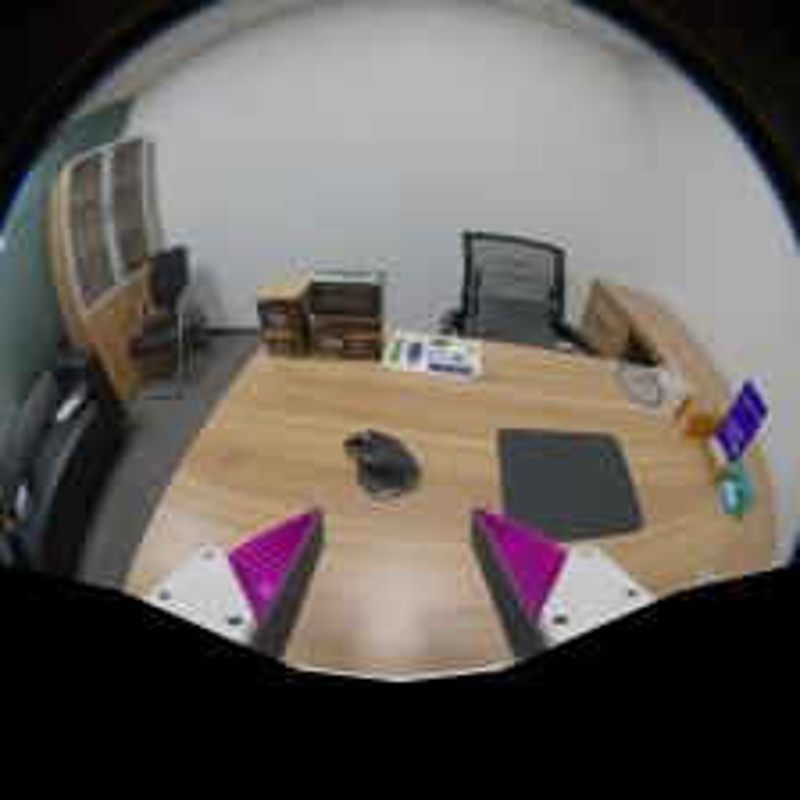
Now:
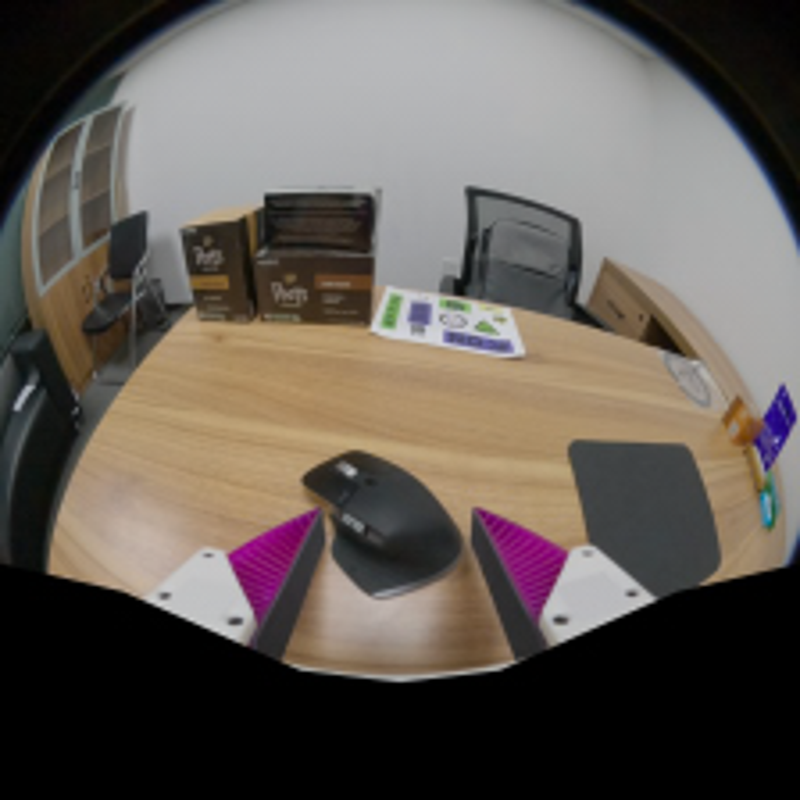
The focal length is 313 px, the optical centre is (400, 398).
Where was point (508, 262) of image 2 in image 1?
[497, 297]
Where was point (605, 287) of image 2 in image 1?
[595, 305]
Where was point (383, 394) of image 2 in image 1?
[388, 402]
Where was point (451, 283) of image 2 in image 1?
[452, 317]
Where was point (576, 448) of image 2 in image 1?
[503, 433]
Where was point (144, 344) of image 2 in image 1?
[192, 365]
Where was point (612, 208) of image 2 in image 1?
[605, 228]
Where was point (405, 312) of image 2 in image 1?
[405, 350]
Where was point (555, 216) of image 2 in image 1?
[541, 248]
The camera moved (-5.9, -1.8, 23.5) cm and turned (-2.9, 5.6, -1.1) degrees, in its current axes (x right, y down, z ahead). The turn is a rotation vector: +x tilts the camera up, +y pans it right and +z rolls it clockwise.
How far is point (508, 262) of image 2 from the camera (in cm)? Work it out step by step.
In image 1: (497, 297)
Lens distortion: too large to triangulate
Estimated depth ~ 76.5 cm
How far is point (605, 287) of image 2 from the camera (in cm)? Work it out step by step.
In image 1: (595, 305)
Lens distortion: too large to triangulate
Estimated depth ~ 106.0 cm
